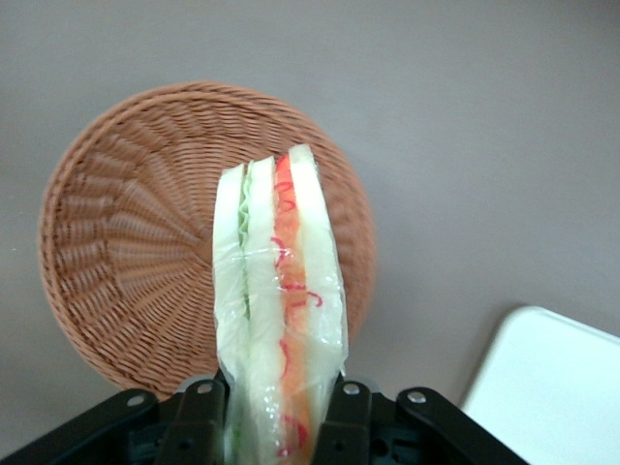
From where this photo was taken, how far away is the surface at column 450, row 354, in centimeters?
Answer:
Roughly 39.4 centimeters from the viewpoint.
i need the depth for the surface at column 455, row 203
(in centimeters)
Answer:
Close to 37.4 centimeters.
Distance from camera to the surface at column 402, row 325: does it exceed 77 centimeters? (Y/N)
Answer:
N
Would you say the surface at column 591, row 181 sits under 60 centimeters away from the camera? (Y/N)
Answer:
Y
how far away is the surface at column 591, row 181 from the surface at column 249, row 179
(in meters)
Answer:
It comes to 0.372 meters.
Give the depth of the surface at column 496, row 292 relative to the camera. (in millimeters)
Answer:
Approximately 385 millimeters.
